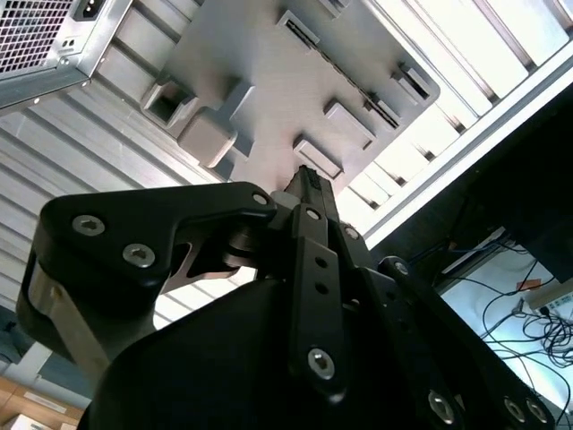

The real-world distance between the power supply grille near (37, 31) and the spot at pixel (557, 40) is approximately 425 millimetres.
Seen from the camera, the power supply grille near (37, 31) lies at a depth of 240 millimetres.
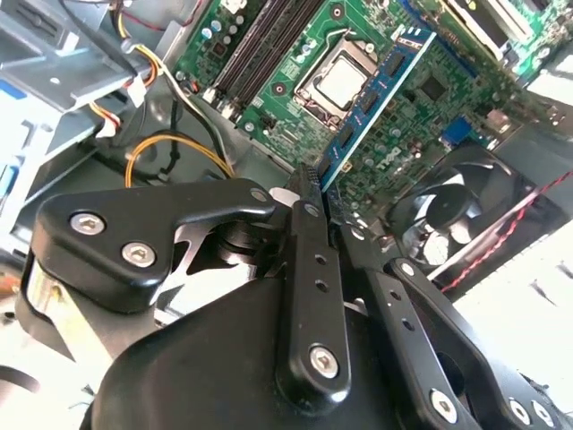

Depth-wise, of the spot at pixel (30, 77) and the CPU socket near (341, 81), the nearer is the spot at pixel (30, 77).
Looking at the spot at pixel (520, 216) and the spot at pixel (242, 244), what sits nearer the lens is the spot at pixel (242, 244).
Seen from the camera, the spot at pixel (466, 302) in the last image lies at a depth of 220 millimetres.
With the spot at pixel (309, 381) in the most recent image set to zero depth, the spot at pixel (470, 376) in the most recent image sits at 31 millimetres.
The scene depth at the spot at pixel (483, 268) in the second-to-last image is 1305 millimetres.
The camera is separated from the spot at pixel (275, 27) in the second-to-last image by 312 millimetres.
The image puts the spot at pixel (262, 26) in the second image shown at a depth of 276 millimetres.
